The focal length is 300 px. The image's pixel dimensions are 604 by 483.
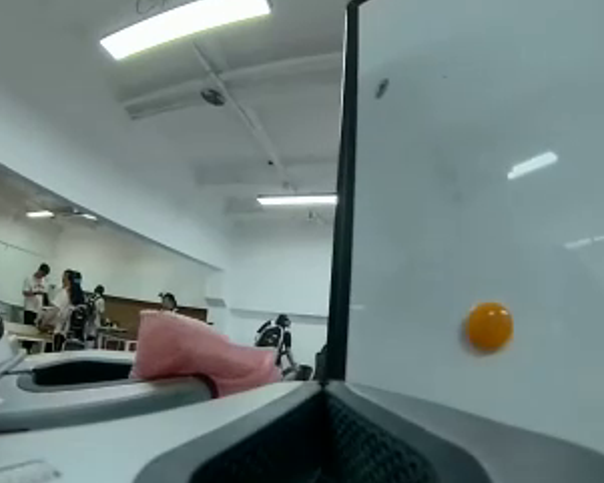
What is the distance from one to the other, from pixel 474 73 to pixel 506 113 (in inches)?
2.34

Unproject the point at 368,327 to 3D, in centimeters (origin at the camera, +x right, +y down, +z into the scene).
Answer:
(5.5, 7.3, 24.6)

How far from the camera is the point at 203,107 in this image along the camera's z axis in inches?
123.05

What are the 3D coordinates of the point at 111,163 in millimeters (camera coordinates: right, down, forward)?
(-2202, -889, 3145)

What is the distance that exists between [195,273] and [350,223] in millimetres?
5307

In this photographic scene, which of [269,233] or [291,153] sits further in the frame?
[269,233]

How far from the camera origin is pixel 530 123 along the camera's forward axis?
0.19 metres

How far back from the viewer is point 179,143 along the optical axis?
12.574 ft

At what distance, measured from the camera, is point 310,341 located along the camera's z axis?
453.3 centimetres

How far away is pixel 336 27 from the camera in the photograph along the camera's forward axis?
222.3cm

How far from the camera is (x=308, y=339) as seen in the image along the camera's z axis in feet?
14.91

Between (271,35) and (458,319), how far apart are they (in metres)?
2.88

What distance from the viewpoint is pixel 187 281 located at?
5.22 m

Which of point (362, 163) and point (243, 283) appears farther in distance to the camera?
point (243, 283)

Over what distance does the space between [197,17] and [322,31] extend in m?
1.26

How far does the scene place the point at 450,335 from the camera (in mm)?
200

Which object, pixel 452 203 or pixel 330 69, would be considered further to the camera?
pixel 330 69

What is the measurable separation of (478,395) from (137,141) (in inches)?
161.57

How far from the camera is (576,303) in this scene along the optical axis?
14.8 cm

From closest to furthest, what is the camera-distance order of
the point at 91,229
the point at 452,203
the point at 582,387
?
the point at 582,387, the point at 452,203, the point at 91,229

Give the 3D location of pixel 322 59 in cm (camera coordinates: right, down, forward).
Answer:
(15.5, -155.6, 233.6)

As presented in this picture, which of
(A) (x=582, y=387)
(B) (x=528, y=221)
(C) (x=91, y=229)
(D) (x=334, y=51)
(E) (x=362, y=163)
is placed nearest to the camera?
(A) (x=582, y=387)

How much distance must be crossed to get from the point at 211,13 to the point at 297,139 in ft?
7.09
